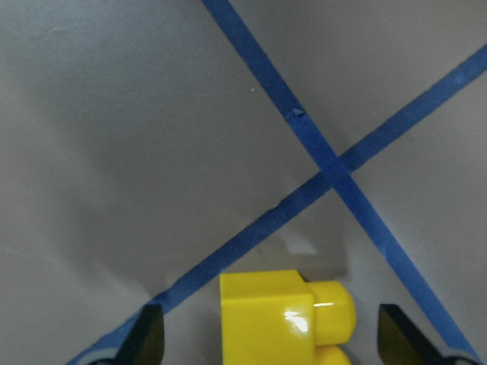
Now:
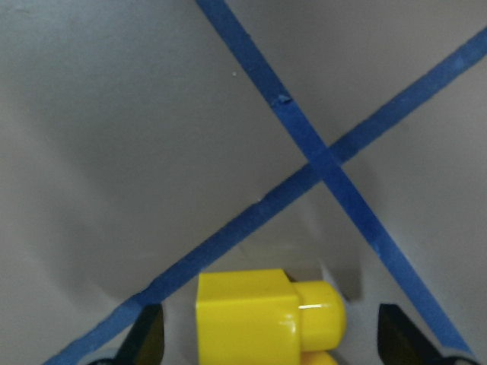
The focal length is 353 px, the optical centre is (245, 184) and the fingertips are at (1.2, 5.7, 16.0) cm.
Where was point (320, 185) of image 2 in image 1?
[331, 192]
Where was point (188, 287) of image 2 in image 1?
[210, 287]
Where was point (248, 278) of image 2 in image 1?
[266, 278]
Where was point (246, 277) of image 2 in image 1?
[263, 278]
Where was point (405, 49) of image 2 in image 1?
[409, 66]
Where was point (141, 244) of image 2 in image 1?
[166, 246]
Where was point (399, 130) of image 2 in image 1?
[404, 141]
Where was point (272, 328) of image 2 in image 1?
[289, 324]
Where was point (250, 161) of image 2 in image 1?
[267, 170]
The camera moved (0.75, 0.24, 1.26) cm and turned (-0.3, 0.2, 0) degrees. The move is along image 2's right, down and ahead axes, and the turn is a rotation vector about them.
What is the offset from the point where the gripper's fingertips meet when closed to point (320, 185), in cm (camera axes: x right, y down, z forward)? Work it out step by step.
Same point in image 1: (331, 192)
Lens distortion: small
Without the rotation = (331, 192) rotated by (0.3, -0.2, 0) degrees = (330, 190)
Disparity in x = 330 - 320 = 10 px
Pixels from centre = 330 - 245 = 85 px
Depth = (focal length × move right - pixels from centre × move ahead) / disparity = (353 × 0.75 - 85 × 1.26) / 10 = (264.75 - 107.1) / 10 = 157.65 / 10 = 15.8 cm
Right of the camera = (x - centre x) × depth / focal length = (320 - 245) × 15.8 / 353 = 3.4 cm
Down from the camera = (y - centre y) × depth / focal length = (185 - 184) × 15.8 / 353 = 0.0 cm
From the fingertips = (right, down, depth) - fingertips = (3.4, 0.0, 15.8) - (1.2, 5.7, 16.0) = (2.2, -5.7, -0.2) cm
Between the fingers? no
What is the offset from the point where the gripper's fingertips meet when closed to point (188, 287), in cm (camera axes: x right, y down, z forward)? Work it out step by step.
Same point in image 1: (210, 287)
Lens distortion: small
Without the rotation = (210, 287) rotated by (0.3, -0.2, 0) degrees = (209, 285)
Disparity in x = 209 - 188 = 21 px
Pixels from centre = 209 - 245 = -36 px
Depth = (focal length × move right - pixels from centre × move ahead) / disparity = (353 × 0.75 - (-36) × 1.26) / 21 = (264.75 - (-45.36)) / 21 = 310.11 / 21 = 14.8 cm
Right of the camera = (x - centre x) × depth / focal length = (188 - 245) × 14.8 / 353 = -2.4 cm
Down from the camera = (y - centre y) × depth / focal length = (287 - 184) × 14.8 / 353 = 4.3 cm
From the fingertips = (right, down, depth) - fingertips = (-2.4, 4.3, 14.8) - (1.2, 5.7, 16.0) = (-3.6, -1.4, -1.2) cm
Between the fingers? maybe
